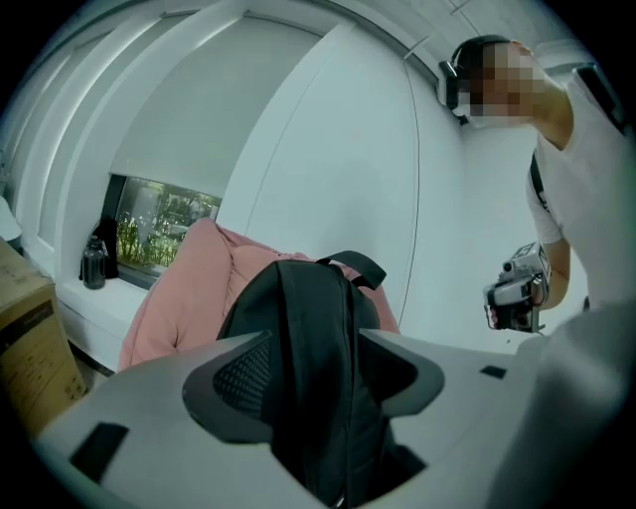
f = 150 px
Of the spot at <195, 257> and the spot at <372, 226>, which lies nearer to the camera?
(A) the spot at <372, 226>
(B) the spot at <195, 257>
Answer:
(B) the spot at <195, 257>
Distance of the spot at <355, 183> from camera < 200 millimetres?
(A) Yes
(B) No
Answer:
(B) No
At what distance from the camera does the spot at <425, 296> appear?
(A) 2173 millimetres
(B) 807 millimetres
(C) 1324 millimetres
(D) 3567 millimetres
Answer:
(B) 807 millimetres
